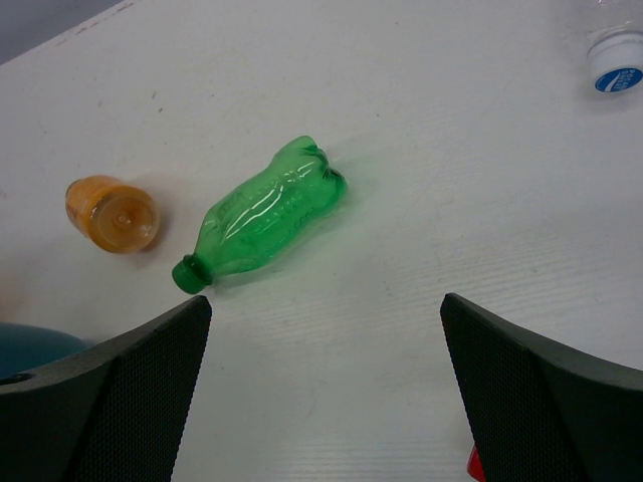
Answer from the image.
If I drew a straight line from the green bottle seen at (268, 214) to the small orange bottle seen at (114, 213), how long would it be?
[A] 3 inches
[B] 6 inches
B
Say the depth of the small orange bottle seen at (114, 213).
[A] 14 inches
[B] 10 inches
A
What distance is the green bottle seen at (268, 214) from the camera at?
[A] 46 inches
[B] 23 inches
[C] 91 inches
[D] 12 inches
D
